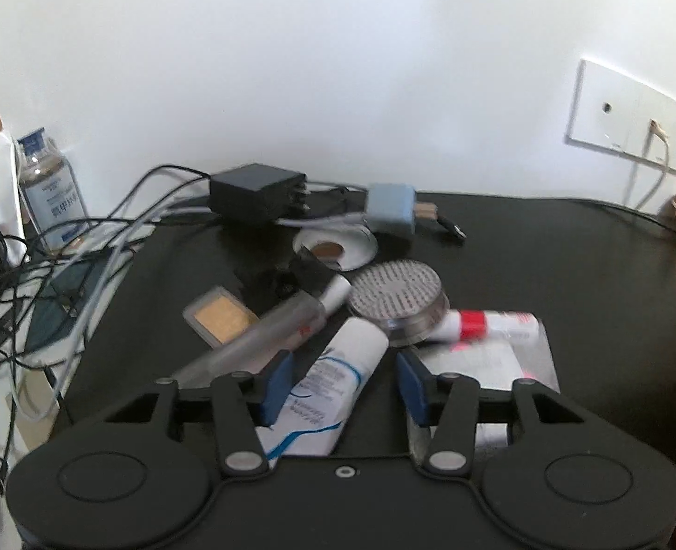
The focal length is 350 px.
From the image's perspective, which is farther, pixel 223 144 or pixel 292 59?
pixel 223 144

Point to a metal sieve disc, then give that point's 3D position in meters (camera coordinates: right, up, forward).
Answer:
(399, 295), at (0.031, -0.010, 0.174)

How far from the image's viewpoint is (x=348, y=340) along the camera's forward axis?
158 millimetres

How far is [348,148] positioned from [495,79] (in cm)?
15.6

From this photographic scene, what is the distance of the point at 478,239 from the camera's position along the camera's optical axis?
256 mm

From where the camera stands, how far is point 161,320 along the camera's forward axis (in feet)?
0.64

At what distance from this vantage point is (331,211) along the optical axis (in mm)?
273

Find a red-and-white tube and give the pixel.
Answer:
[485, 323]

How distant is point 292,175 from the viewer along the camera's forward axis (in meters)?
0.26

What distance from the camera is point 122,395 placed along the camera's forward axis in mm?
153

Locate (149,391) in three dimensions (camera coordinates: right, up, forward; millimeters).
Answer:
(-51, -32, 81)

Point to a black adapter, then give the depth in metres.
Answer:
(252, 192), 0.234 metres

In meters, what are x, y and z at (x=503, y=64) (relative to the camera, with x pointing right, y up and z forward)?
(0.149, 0.192, 0.247)

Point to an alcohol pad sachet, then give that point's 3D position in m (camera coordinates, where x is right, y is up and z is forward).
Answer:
(485, 365), at (0.071, -0.044, 0.154)

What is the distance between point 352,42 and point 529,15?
0.17 meters

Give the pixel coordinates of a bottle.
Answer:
(50, 192)

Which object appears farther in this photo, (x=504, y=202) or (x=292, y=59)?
(x=504, y=202)

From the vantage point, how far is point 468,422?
71 mm

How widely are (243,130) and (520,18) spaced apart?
0.28 metres

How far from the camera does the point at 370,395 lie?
16.0cm

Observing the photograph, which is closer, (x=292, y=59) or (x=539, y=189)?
(x=292, y=59)

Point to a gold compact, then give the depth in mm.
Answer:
(222, 316), 191 mm

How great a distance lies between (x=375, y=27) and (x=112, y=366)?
12.40 inches
